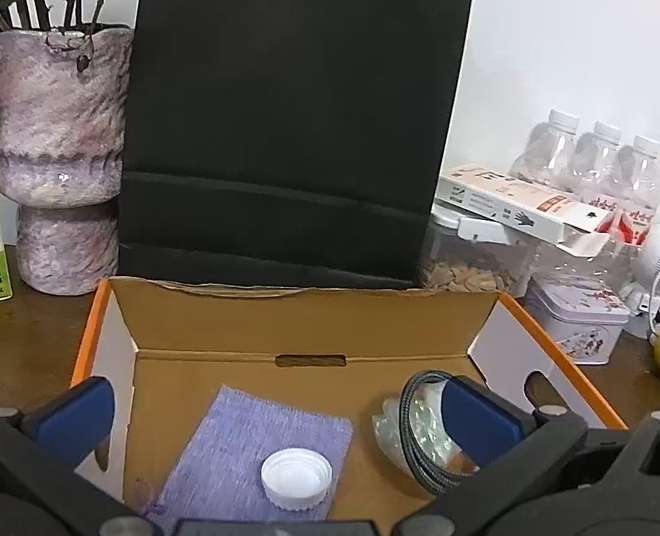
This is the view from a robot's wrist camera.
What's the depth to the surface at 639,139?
around 49.5 cm
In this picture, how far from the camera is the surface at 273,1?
around 34.2 cm
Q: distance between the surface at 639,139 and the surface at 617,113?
around 3.9 cm
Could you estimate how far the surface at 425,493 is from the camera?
around 30.6 cm
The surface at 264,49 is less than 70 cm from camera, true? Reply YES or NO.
YES
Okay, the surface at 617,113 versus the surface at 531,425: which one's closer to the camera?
the surface at 531,425
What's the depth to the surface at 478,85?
around 48.6 cm
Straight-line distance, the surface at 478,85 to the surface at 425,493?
around 38.6 cm
